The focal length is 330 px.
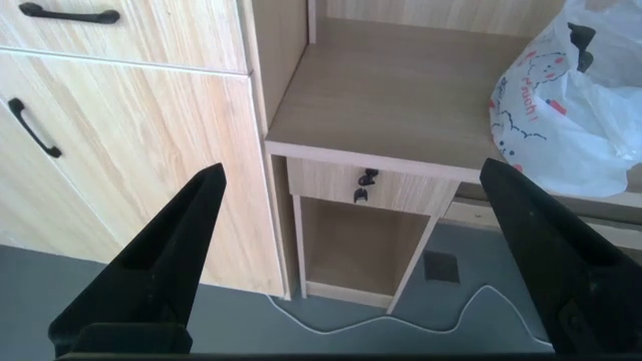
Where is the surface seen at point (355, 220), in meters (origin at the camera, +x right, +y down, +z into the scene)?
(0.118, 0.098, 1.125)

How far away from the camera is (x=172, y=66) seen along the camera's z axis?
445 millimetres

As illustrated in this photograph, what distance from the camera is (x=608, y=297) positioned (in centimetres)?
7.1

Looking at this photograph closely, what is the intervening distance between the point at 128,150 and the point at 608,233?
2.835 feet

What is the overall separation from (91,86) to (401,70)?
0.543 metres

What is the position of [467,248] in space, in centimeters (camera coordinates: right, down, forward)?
(53.8, 20.6, 120.2)

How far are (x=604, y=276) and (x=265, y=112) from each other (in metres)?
0.481

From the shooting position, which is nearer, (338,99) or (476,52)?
(338,99)

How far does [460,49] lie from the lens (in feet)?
2.345

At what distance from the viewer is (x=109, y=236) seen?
36.85 inches

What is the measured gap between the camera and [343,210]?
45.10 inches

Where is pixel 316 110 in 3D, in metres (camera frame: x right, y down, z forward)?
(-0.008, -0.140, 0.571)

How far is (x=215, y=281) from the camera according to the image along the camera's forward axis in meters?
1.028

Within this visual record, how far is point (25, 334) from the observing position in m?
1.051

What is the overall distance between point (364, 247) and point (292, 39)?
0.687 m

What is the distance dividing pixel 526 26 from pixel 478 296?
0.813 m

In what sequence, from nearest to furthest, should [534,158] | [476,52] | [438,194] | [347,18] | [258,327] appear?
[534,158] → [438,194] → [476,52] → [347,18] → [258,327]

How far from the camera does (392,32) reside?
757 millimetres

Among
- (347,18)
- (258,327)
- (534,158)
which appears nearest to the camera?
(534,158)

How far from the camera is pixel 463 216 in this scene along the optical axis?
0.602 meters

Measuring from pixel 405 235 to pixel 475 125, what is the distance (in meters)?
0.414

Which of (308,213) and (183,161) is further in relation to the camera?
(308,213)

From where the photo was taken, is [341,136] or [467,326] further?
[467,326]
